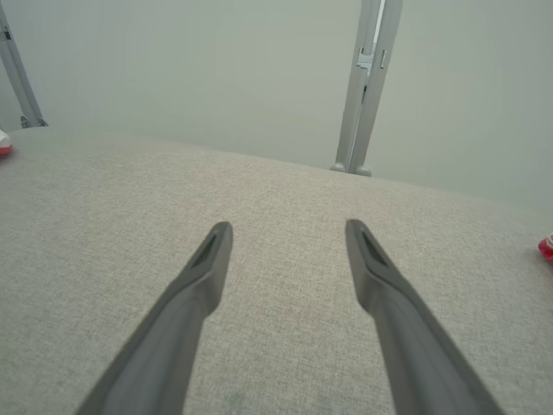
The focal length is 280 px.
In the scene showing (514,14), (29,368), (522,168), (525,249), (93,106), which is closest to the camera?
(29,368)

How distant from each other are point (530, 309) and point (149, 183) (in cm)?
38.5

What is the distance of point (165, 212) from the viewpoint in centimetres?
28.6

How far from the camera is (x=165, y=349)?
61mm

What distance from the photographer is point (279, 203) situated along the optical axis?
0.311 meters

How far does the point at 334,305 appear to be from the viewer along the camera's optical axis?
0.207 meters

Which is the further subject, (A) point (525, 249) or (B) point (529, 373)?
(A) point (525, 249)

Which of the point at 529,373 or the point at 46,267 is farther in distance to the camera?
the point at 46,267

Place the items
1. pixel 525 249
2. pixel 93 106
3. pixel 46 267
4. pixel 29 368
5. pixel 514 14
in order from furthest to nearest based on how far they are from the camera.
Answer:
pixel 93 106
pixel 514 14
pixel 525 249
pixel 46 267
pixel 29 368

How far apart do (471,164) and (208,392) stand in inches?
28.06

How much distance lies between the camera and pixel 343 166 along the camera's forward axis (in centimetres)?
72.1

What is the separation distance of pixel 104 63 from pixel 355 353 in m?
0.897

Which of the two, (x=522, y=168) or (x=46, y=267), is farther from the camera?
(x=522, y=168)

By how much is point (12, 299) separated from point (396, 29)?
691 millimetres

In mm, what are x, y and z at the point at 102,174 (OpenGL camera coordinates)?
(-215, 40, -347)

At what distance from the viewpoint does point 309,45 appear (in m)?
0.597

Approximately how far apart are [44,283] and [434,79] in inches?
27.49

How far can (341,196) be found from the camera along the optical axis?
13.32 inches

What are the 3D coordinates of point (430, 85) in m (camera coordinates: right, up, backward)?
(0.320, 0.255, -0.580)

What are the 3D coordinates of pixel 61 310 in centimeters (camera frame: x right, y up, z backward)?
(-15.1, -7.3, -19.5)

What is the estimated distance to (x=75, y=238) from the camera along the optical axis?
0.823ft

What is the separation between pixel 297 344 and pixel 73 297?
6.48 inches

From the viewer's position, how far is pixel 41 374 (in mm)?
163
